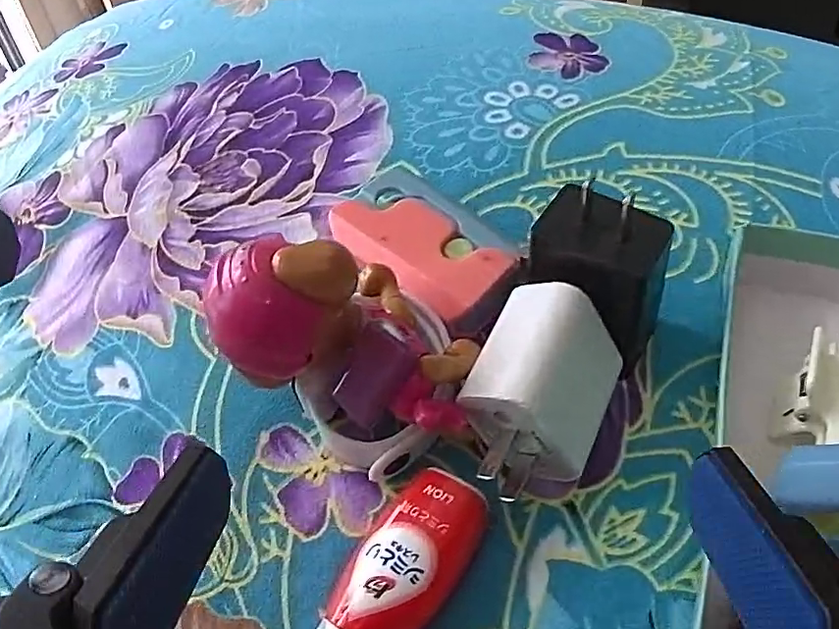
Using column numbers that increase to the right, is the column of the red-and-white tube the bigger number compared with the black plug adapter located at column 603, row 249? No
Suppose a laser rangefinder on the camera measures both. Which reflection returns sooner, the salmon block located at column 417, row 249 or the red-and-white tube? The red-and-white tube
If a scanner read the photo column by column starting from the right, which would it reach first: the salmon block located at column 417, row 249 or the black plug adapter located at column 603, row 249? The black plug adapter
Relative to the salmon block located at column 417, row 249, does the red-and-white tube belong to the background or the foreground of the shot? The foreground
Turned a quarter turn clockwise, would the red-and-white tube sit above the white plug adapter located at column 545, row 379 in the picture? Yes
If the robot clears objects from left to right in the image, which does it pick first, the salmon block located at column 417, row 249 or the white plug adapter located at column 545, row 379? The salmon block
